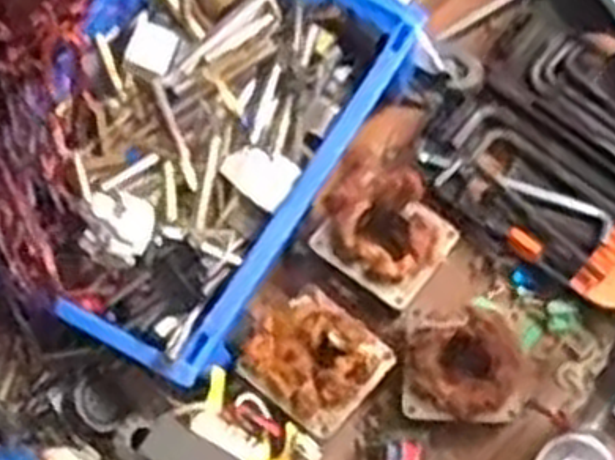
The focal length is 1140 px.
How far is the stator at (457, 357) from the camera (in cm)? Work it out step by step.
Edge pixels: (400, 364), (532, 364)
Actual span ≈ 9.4 cm
Span in pixels = 532 - 400 = 132 px
Distance = focal length * actual span / span in pixels = 1140 * 9.4 / 132 = 81.2 cm
